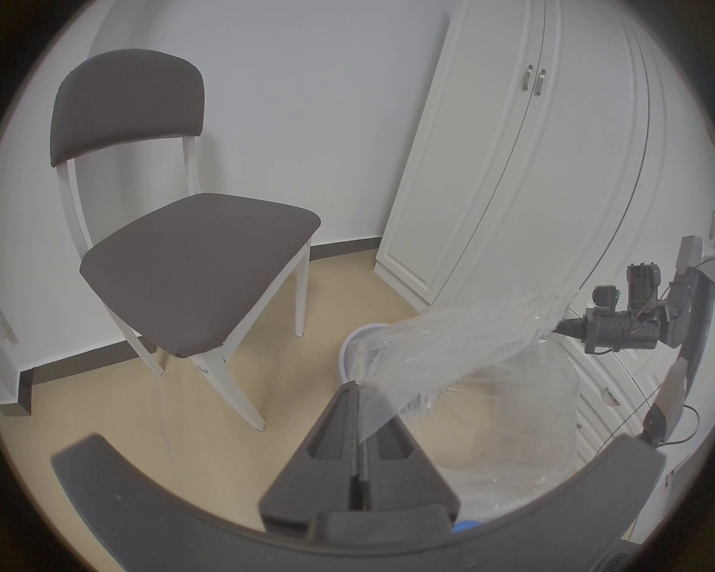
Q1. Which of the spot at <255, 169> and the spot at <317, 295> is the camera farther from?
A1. the spot at <317, 295>

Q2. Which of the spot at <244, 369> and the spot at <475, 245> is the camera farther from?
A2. the spot at <475, 245>

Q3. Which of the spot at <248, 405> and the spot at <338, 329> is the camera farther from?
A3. the spot at <338, 329>

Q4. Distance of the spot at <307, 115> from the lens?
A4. roughly 556 millimeters

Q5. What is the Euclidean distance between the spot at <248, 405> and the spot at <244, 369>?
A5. roughly 266 millimeters

